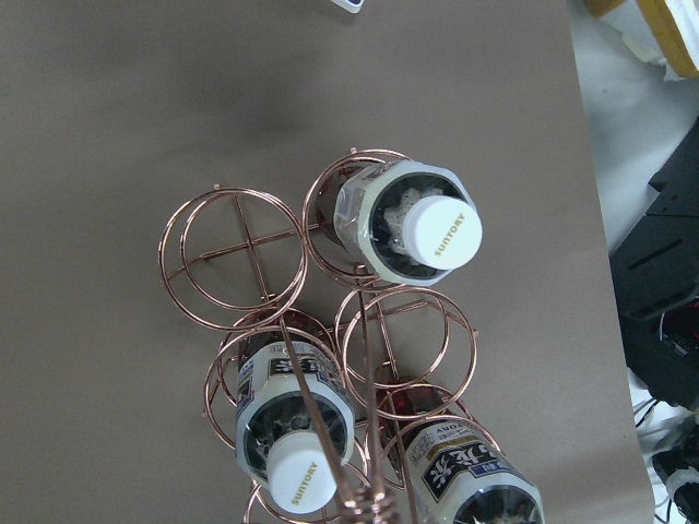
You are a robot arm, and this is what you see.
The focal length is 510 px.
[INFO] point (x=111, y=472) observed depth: 42.4 cm
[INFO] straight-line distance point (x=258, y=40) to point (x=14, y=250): 25.1 cm
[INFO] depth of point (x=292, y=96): 40.3 cm
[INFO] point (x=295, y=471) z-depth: 21.9 cm
